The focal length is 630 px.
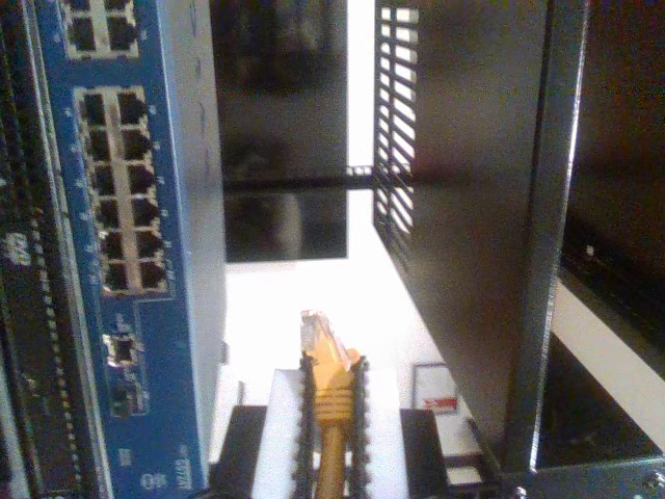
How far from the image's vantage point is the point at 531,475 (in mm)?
325

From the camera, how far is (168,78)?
0.816 ft

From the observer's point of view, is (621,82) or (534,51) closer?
(534,51)

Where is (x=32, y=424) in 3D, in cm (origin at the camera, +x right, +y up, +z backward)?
(-13.3, -7.7, -27.6)

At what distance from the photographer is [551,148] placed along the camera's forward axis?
269 mm

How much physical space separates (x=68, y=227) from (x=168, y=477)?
13.2 cm

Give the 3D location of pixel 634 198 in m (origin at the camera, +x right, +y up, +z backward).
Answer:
(0.236, 0.040, -0.512)

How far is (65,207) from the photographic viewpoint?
10.08 inches

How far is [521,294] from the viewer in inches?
11.59

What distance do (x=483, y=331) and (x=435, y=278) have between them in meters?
0.10

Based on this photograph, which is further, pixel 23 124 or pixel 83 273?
pixel 83 273

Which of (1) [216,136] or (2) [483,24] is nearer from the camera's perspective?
(2) [483,24]

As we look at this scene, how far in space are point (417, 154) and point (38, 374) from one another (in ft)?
1.03

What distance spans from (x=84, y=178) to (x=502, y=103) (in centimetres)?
19.2

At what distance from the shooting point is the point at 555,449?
1.083ft

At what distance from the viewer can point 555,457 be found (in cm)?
32.7

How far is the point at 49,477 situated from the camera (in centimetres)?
28.5

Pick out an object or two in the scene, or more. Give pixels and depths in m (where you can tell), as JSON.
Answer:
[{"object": "blue network switch", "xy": [166, 313], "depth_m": 0.279}, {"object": "yellow-orange cable", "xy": [334, 408]}]
